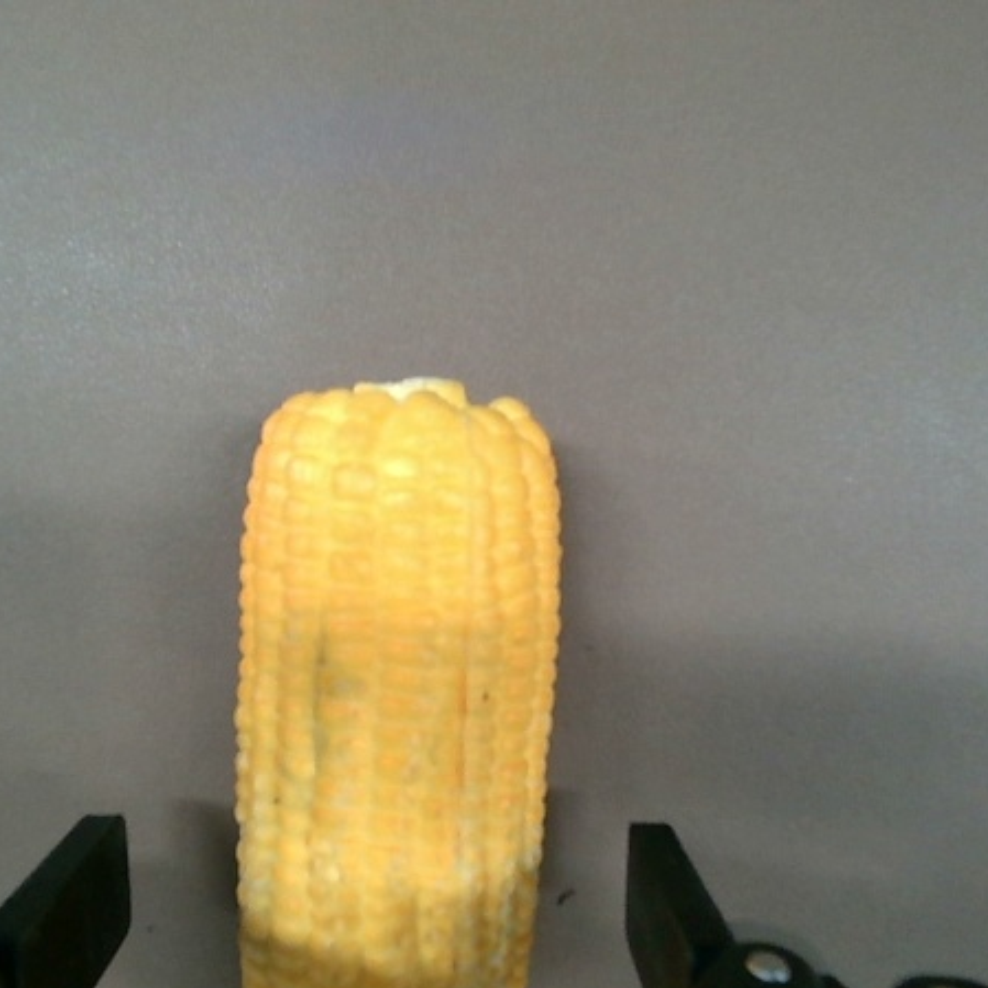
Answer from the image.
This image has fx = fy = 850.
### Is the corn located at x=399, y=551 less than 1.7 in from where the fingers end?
no

